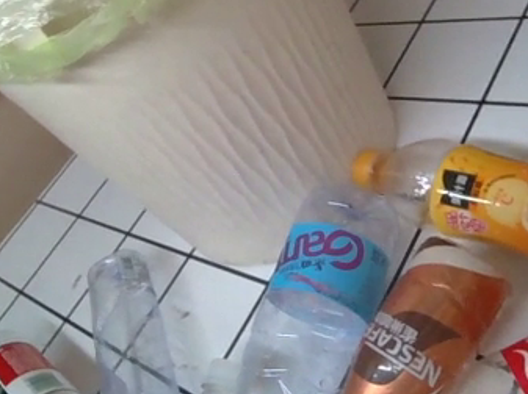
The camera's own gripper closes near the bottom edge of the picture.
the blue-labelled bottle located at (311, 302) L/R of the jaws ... right
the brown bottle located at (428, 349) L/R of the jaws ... right
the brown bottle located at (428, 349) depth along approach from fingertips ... 17.9 centimetres
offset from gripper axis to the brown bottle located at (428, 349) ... right 8.5 centimetres, then down 16.9 centimetres
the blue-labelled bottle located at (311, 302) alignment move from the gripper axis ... right 2.5 centimetres, then down 17.5 centimetres
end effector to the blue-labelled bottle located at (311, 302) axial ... 22.4 centimetres
